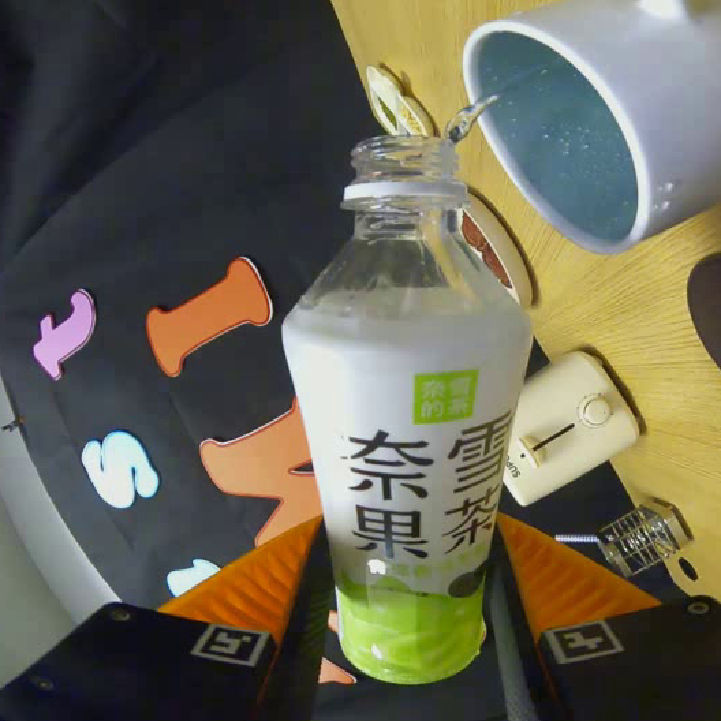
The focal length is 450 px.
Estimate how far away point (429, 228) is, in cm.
9.6
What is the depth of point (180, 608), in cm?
7.6
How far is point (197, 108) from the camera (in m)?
0.80
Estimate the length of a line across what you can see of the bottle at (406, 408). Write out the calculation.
True size ≈ 4.9 cm
Edges: (305, 428), (520, 387)
Size in the image = √((520 − 305)² + (428 − 387)²) = 219 px
